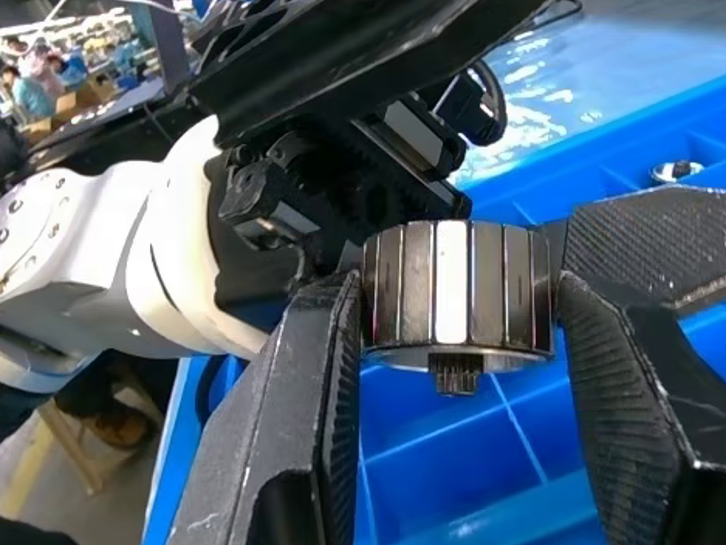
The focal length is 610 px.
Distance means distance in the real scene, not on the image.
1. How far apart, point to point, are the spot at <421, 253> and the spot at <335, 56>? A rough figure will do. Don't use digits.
three centimetres
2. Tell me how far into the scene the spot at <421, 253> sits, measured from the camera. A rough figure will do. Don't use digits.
ten centimetres
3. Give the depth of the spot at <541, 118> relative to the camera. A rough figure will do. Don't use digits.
fifty-one centimetres
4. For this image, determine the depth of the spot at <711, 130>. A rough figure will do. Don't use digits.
twenty-nine centimetres
